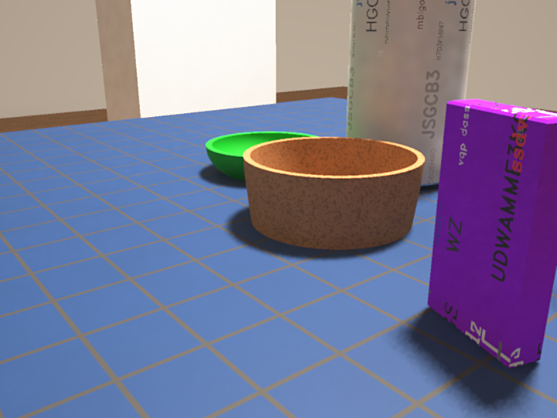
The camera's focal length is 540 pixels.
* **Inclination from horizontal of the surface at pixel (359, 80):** 90°
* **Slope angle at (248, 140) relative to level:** 76°
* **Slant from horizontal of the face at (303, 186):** 87°
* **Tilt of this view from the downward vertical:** 71°
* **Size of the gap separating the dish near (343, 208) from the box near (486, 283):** 4.8 centimeters
